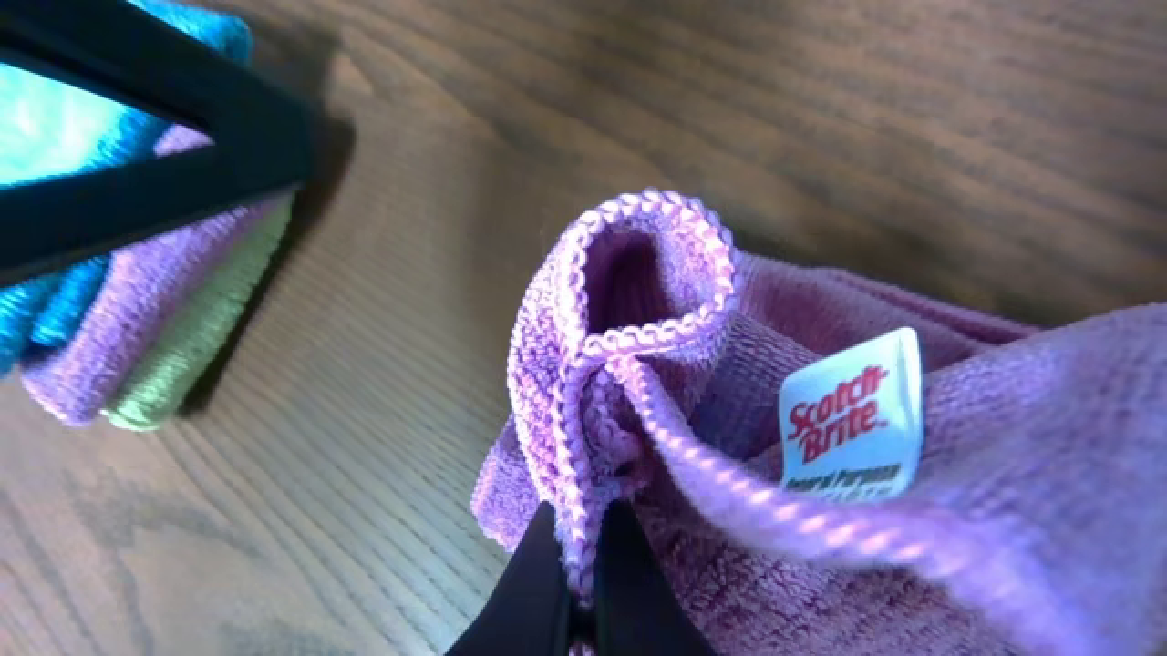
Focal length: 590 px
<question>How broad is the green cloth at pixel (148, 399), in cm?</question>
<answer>2.0 centimetres</answer>
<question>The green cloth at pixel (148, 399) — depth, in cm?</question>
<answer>23.1 centimetres</answer>
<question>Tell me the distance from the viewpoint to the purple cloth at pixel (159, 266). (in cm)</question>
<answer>21.1 centimetres</answer>
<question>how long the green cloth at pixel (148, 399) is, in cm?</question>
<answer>11.0 centimetres</answer>
